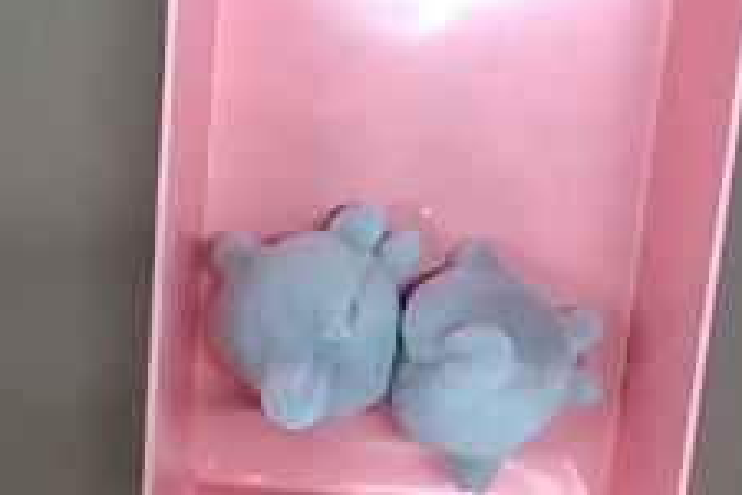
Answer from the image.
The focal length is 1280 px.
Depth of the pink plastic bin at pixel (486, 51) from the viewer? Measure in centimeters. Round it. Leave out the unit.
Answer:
62
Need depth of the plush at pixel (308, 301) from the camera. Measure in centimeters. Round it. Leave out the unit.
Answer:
59
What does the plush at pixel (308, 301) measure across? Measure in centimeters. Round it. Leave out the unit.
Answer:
9
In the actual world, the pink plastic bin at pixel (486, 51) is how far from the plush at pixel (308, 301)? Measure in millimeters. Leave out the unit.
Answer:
153
